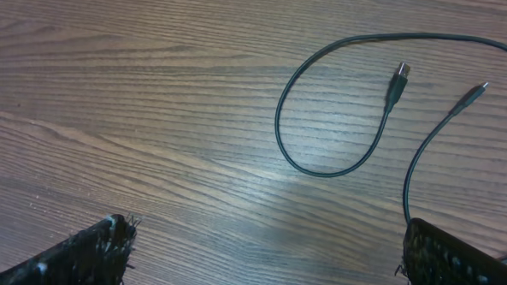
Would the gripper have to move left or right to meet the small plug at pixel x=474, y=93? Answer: Right.
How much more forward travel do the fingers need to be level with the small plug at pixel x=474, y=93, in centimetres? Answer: 18.5 cm along the approach axis.
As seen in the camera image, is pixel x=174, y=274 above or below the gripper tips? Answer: Pixel x=174, y=274 appears below the gripper tips in the camera image.
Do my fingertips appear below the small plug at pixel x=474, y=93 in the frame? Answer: Yes.
